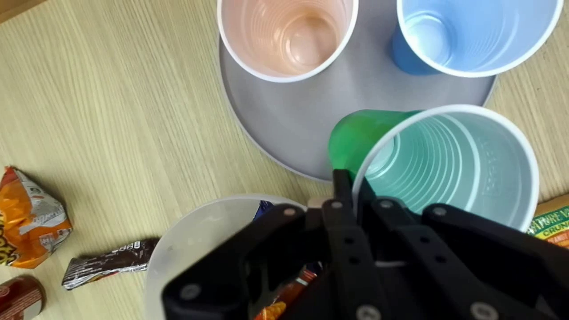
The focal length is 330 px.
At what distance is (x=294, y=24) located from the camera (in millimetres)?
325

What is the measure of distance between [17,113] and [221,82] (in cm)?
26.1

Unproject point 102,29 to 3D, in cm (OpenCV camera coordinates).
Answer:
(-20.5, -14.5, 36.2)

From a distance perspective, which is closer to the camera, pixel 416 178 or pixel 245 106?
pixel 416 178

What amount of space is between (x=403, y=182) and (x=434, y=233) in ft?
0.450

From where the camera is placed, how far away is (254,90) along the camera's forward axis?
1.119 ft

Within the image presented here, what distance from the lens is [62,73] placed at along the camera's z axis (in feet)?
1.234

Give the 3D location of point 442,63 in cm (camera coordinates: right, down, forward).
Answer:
(14.7, -9.1, 30.6)

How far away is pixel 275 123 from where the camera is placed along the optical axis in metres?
0.343

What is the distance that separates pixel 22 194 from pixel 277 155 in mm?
284

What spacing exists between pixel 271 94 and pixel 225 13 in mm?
120

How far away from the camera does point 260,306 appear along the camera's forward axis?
103 millimetres

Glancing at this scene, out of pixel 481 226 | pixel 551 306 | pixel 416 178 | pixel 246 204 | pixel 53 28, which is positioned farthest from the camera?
pixel 53 28

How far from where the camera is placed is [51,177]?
1.299ft

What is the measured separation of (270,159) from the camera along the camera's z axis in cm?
35.1

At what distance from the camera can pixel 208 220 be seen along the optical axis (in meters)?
0.332

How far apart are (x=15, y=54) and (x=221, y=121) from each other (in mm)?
260

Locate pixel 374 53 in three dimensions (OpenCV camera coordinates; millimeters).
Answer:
(86, -105, 321)

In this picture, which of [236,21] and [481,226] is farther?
[236,21]

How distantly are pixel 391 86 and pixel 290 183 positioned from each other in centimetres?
14.3

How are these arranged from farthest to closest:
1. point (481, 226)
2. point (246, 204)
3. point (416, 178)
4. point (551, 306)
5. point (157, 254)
point (246, 204)
point (157, 254)
point (416, 178)
point (481, 226)
point (551, 306)

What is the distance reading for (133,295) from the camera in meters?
0.399

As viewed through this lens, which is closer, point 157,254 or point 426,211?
point 426,211
